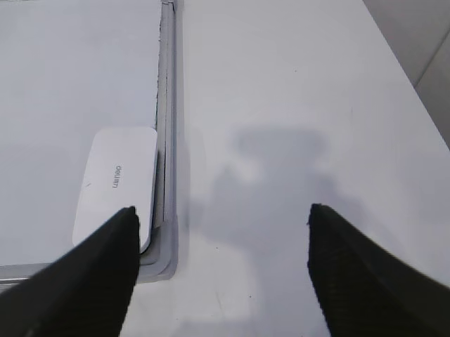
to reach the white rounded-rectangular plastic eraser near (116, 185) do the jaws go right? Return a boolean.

False

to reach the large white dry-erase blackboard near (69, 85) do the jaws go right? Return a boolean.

False

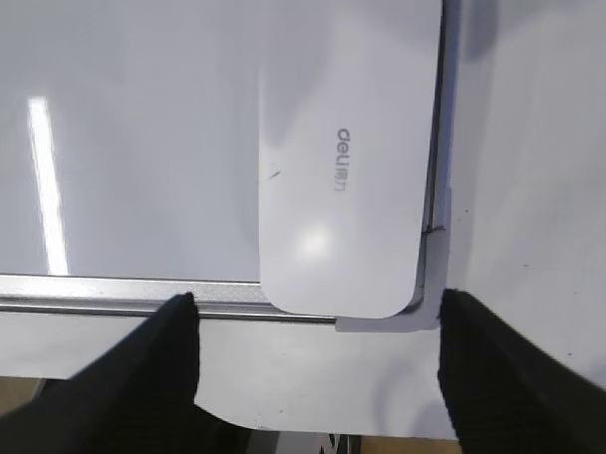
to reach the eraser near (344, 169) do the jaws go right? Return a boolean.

True

